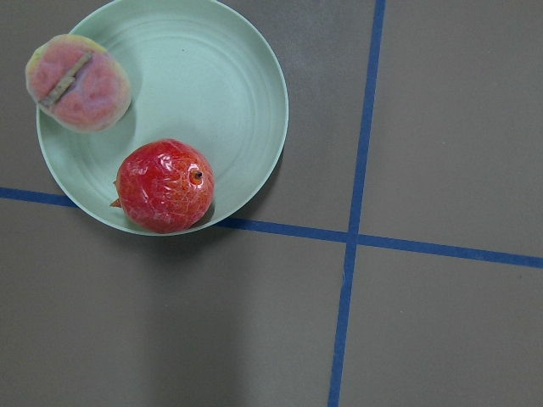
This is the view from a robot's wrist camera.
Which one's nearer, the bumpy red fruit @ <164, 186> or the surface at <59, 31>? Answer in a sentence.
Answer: Of the surface at <59, 31> and the bumpy red fruit @ <164, 186>, the one nearer the lens is the bumpy red fruit @ <164, 186>.
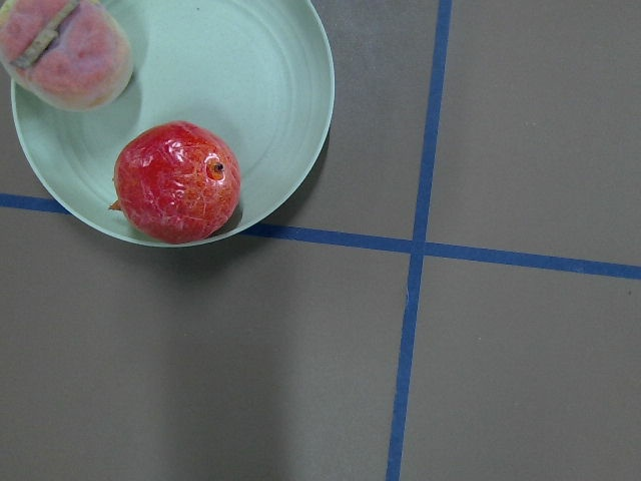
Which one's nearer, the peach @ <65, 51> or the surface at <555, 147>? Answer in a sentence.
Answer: Of the surface at <555, 147> and the peach @ <65, 51>, the one nearer the lens is the peach @ <65, 51>.
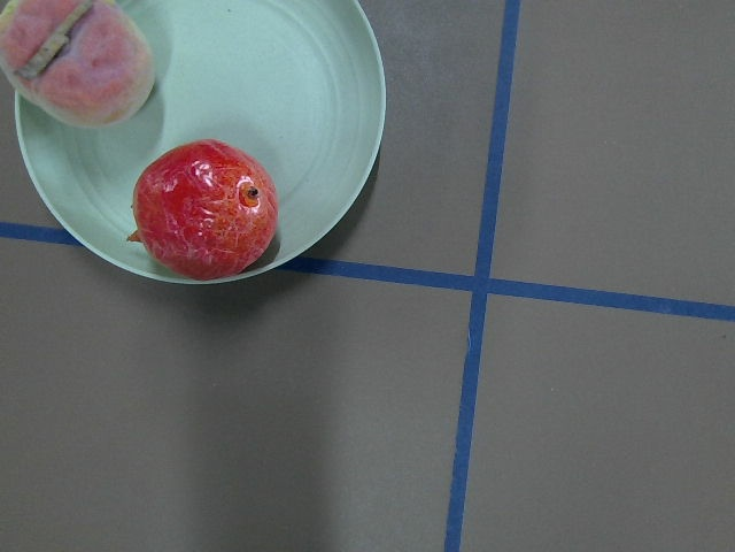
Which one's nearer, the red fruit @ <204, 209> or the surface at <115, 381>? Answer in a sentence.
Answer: Of the surface at <115, 381> and the red fruit @ <204, 209>, the one nearer the lens is the red fruit @ <204, 209>.
